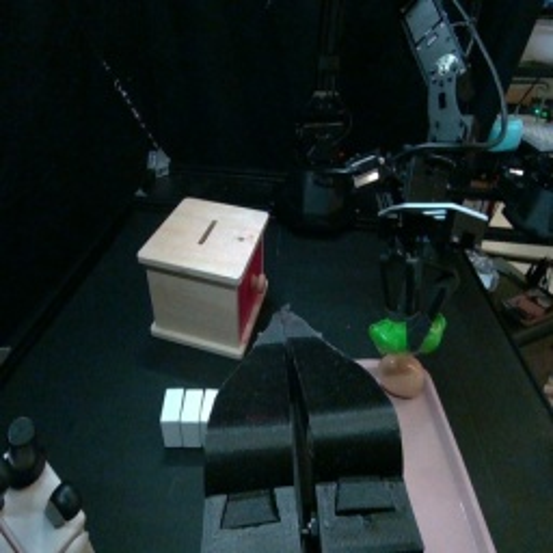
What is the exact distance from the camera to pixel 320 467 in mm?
66

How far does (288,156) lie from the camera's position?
0.935m

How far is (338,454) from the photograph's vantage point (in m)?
0.066

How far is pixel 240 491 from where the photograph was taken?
66mm

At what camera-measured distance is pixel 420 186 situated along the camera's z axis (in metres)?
0.394

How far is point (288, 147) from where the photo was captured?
36.45 inches

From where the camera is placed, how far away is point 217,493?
0.066 m
